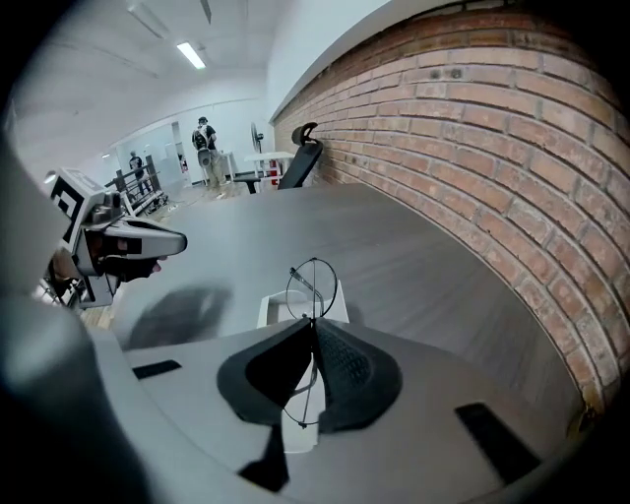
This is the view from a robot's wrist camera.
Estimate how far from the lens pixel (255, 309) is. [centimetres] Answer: 18.8 centimeters
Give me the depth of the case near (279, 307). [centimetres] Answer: 18.4 centimeters
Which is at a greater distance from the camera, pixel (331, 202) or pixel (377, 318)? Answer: pixel (331, 202)
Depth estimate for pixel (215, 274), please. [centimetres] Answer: 23.1 centimeters
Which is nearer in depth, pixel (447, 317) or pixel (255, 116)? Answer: pixel (447, 317)
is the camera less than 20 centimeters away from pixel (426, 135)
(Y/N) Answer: N
